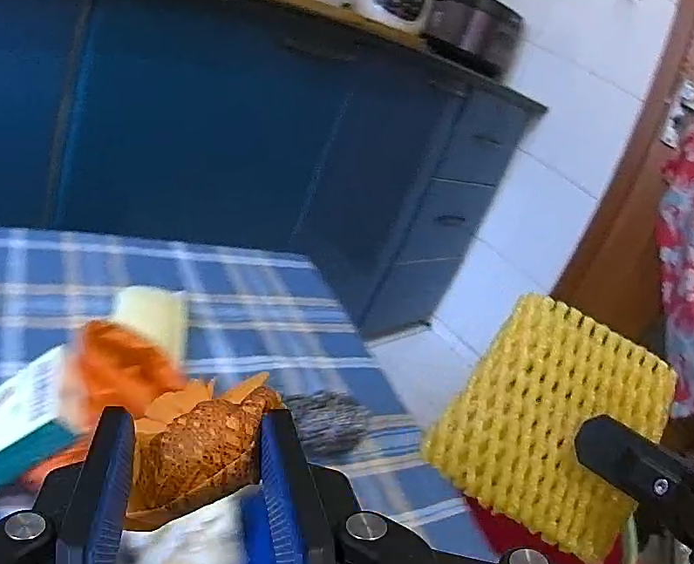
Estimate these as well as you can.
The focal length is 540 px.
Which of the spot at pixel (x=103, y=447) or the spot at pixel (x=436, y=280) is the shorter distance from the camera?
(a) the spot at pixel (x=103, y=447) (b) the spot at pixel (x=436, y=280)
a
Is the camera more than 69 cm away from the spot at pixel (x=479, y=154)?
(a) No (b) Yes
b
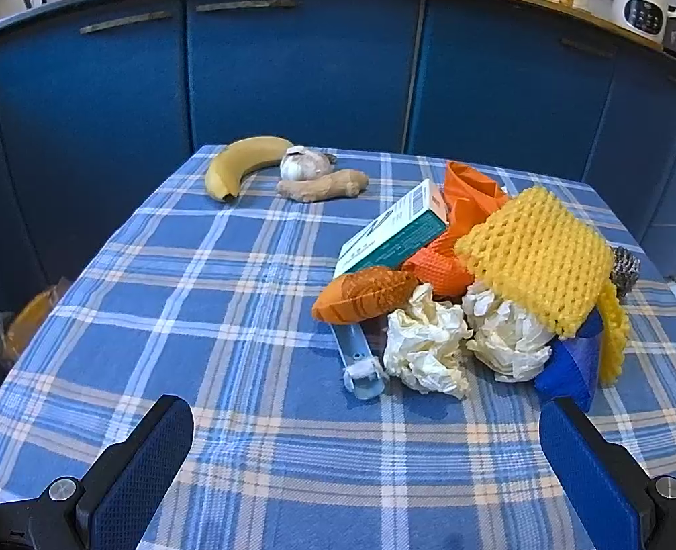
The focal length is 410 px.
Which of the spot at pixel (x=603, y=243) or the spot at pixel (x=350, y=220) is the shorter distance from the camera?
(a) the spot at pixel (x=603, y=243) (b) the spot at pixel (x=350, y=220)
a
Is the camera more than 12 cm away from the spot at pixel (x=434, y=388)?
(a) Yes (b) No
a
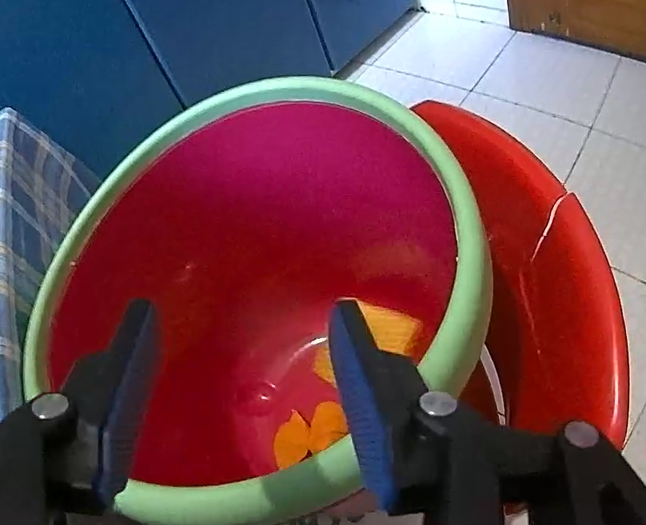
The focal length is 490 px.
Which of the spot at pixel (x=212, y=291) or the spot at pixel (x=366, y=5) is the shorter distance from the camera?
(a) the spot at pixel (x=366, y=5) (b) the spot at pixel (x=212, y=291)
b
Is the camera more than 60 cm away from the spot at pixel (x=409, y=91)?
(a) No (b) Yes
b
